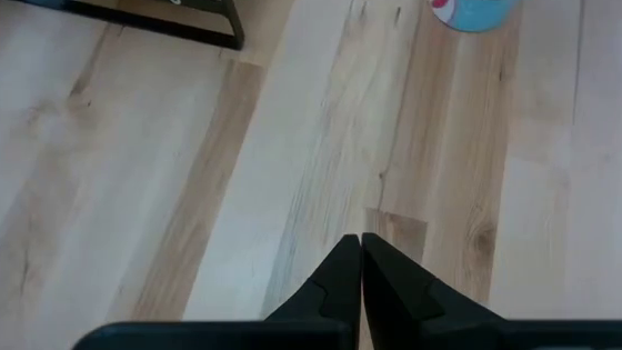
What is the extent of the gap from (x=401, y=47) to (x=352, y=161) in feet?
0.326

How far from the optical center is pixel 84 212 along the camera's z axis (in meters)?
0.236

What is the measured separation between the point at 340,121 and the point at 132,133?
0.143m

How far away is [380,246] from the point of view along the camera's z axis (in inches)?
3.73

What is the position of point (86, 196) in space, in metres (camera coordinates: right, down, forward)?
(-0.146, 0.014, 0.239)

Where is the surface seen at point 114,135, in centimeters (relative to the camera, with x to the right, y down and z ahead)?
(-13.4, -2.7, 25.3)

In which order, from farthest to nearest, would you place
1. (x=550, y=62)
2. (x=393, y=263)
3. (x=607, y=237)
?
(x=550, y=62) > (x=607, y=237) > (x=393, y=263)

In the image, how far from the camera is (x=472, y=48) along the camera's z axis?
0.267 m

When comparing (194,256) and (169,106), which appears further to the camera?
(169,106)

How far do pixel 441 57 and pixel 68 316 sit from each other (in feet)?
0.984

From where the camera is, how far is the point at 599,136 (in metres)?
0.241

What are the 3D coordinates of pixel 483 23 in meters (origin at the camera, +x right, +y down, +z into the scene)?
(0.129, -0.112, 0.264)

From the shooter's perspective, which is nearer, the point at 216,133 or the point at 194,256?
the point at 194,256

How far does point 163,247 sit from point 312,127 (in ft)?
0.406

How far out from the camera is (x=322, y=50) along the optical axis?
0.886 ft

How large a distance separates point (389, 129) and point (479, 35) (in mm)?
108

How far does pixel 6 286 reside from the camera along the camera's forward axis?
22.3 cm

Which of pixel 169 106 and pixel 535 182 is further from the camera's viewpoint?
pixel 169 106

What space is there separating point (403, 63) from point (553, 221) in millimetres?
148

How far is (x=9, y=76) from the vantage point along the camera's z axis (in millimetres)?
271

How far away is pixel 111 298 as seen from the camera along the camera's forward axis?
21.8 centimetres

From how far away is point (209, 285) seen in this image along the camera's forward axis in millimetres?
219

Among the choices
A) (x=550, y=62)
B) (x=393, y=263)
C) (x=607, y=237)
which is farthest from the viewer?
(x=550, y=62)
